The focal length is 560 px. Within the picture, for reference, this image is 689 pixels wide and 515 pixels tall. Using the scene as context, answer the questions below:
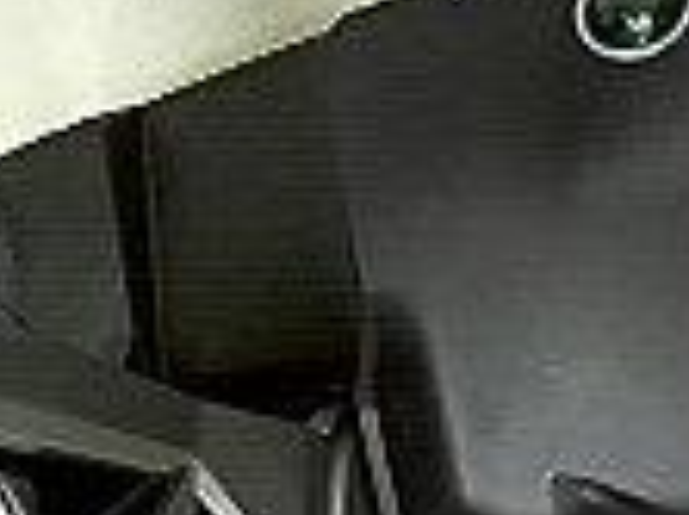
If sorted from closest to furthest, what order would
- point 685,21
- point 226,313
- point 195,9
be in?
point 685,21 → point 226,313 → point 195,9

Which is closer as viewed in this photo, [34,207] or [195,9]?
[34,207]

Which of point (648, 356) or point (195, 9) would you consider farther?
point (195, 9)

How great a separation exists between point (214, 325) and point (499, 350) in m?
0.223

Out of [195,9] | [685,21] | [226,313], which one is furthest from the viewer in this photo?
[195,9]

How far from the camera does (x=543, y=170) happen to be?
32.1 cm

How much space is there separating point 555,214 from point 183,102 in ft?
1.047

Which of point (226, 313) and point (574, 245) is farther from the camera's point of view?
point (226, 313)

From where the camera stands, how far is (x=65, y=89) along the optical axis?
2.557 ft

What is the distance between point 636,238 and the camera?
308 mm

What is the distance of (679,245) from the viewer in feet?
0.987

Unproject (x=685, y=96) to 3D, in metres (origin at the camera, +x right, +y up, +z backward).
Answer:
(0.171, 0.081, -0.294)

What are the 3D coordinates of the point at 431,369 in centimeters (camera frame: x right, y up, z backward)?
(5.1, -6.6, -33.8)

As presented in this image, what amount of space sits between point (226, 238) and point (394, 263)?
160 mm

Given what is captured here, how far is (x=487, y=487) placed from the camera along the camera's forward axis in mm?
330

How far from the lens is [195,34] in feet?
2.291

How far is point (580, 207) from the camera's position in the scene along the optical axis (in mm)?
316

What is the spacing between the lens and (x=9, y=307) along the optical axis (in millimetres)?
479

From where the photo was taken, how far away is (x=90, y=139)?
17.71 inches

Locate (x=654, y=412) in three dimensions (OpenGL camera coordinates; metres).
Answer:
(0.162, -0.082, -0.309)

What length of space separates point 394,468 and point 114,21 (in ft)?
2.277

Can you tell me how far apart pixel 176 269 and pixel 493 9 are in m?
0.303

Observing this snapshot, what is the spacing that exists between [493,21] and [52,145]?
14.41 inches
